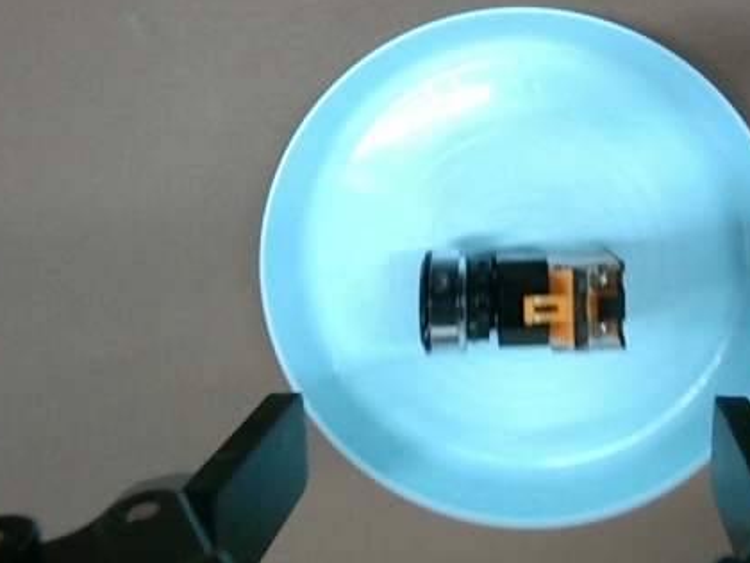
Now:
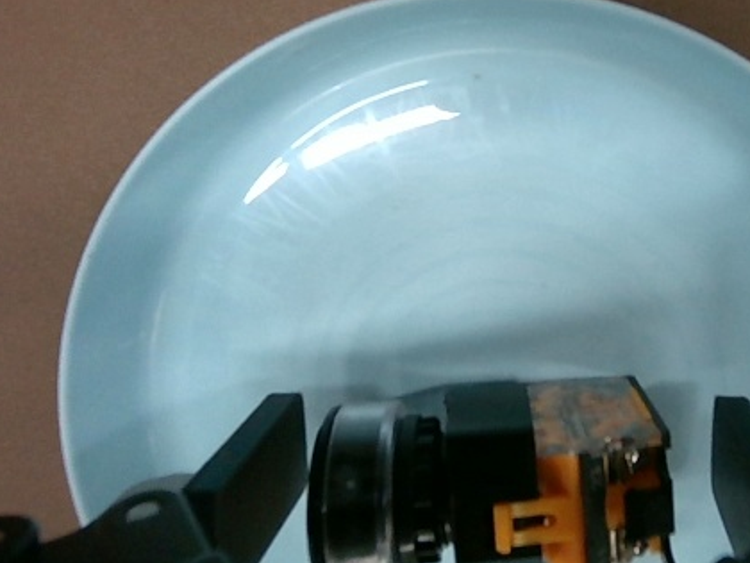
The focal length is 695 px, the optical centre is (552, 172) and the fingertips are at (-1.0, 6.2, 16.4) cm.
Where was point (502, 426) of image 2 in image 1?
[530, 259]
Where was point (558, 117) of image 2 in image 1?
[574, 95]
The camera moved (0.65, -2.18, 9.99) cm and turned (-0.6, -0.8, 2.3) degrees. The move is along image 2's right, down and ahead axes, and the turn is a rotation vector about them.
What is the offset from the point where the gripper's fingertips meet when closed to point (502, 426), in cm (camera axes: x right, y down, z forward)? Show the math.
In image 1: (530, 259)
Lens distortion: small
Corrected for the turn = (530, 259) rotated by (0.6, 0.8, -2.3) degrees = (543, 252)
Disparity in y = 252 - 426 = -174 px
Pixels from centre = 252 - 172 = 80 px
Depth = (focal length * move down - pixels from centre * move ahead) / disparity = (695 * (-2.18) - 80 * 9.99) / (-174) = (-1515.1 - 799.2) / (-174) = -2314.3 / (-174) = 13.3 cm
Right of the camera = (x - centre x) * depth / focal length = (502 - 552) * 13.3 / 695 = -1.0 cm
Down from the camera = (y - centre y) * depth / focal length = (426 - 172) * 13.3 / 695 = 4.9 cm
Offset = (right, down, depth) - fingertips = (-1.0, 4.9, 13.3) - (-1.0, 6.2, 16.4) = (0.0, -1.3, -3.1) cm
Would closing now pinch that exact spot? maybe
